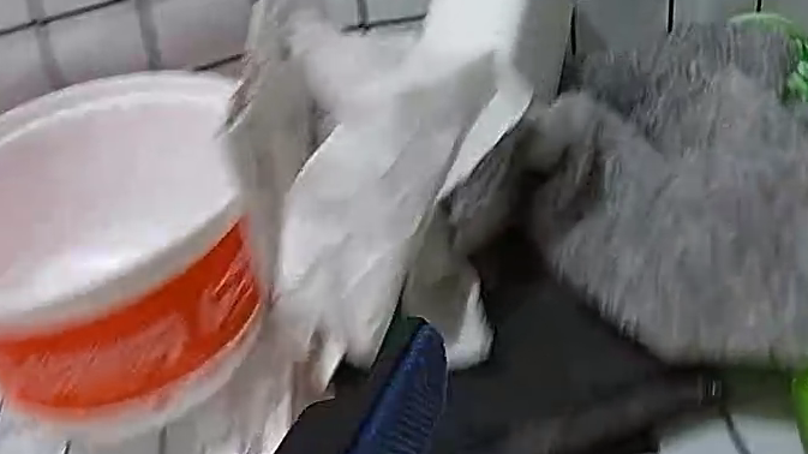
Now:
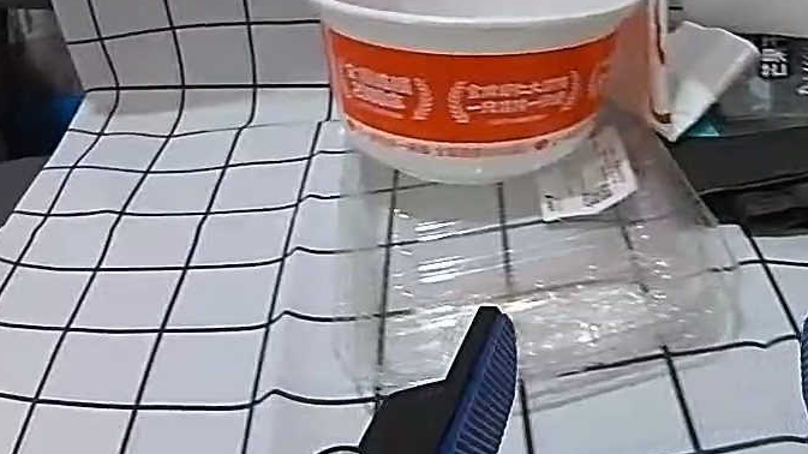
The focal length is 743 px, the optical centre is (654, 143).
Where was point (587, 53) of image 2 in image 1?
[184, 287]
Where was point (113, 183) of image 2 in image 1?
out of view
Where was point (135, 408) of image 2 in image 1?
out of view
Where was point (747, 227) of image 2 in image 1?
out of view
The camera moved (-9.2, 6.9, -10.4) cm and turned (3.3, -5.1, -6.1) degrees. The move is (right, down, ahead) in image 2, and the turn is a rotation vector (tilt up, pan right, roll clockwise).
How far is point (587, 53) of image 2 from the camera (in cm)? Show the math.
Match in image 1: (184, 287)
Lens distortion: too large to triangulate
Estimated depth ≈ 27.7 cm
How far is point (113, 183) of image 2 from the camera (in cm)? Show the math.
Match in image 1: out of view, so can't triangulate
Estimated depth ≈ 30.0 cm
